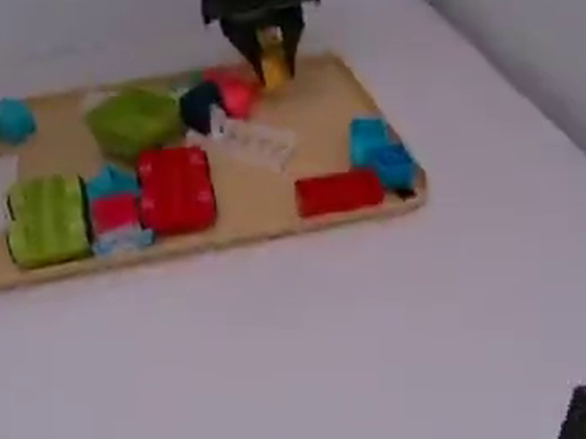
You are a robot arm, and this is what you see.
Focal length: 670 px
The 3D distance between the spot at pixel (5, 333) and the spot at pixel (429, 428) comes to 284 millimeters.
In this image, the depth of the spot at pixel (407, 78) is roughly 701 millimeters.
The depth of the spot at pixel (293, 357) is 434 millimeters.
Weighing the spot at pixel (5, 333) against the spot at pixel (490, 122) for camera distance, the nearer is the spot at pixel (5, 333).
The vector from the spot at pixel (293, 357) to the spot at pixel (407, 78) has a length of 377 millimeters.
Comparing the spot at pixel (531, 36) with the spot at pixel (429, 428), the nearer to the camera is the spot at pixel (429, 428).
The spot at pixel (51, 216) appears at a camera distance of 498 millimeters.
